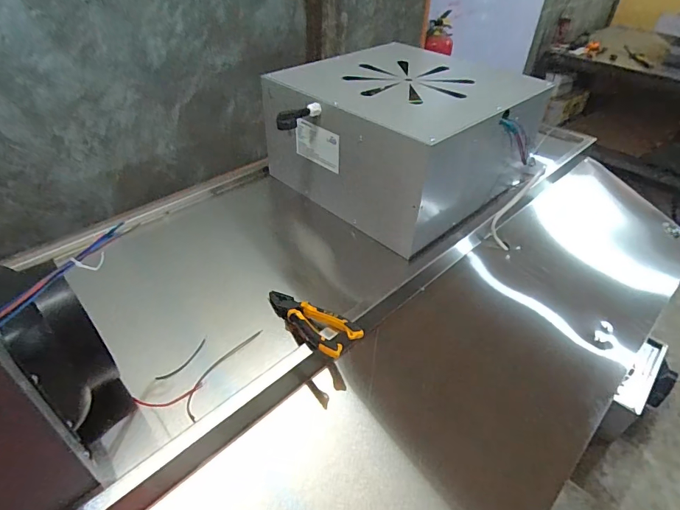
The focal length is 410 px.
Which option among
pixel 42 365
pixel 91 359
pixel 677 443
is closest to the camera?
pixel 42 365

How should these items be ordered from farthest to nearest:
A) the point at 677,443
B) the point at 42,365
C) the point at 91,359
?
the point at 677,443, the point at 91,359, the point at 42,365

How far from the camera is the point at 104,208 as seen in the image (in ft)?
4.091

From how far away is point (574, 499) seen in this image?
1.367 metres

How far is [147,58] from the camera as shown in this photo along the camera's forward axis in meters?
1.113

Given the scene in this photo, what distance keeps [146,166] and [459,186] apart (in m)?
0.983

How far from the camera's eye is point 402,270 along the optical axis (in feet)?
2.364

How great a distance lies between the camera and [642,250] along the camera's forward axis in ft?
7.720

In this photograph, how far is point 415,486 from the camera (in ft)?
1.787

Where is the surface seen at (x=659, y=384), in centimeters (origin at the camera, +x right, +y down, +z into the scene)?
(114.3, 46.2, 148.1)

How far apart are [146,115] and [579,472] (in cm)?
180.6

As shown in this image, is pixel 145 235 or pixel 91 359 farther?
pixel 145 235

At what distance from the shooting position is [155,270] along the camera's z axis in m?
0.857

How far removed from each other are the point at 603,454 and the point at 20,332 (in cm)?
177.7

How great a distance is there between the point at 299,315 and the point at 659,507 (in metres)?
1.568

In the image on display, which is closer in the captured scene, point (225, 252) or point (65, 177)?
point (225, 252)

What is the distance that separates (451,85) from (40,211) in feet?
3.603

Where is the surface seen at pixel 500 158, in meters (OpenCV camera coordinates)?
(0.315, -0.189, 0.811)

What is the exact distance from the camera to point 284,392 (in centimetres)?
57.5

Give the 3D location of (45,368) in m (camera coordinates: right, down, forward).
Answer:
(-0.291, 0.112, 0.409)

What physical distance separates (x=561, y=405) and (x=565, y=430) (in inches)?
1.54

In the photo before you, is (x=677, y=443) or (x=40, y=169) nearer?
(x=40, y=169)

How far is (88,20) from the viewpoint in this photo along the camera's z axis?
37.93 inches
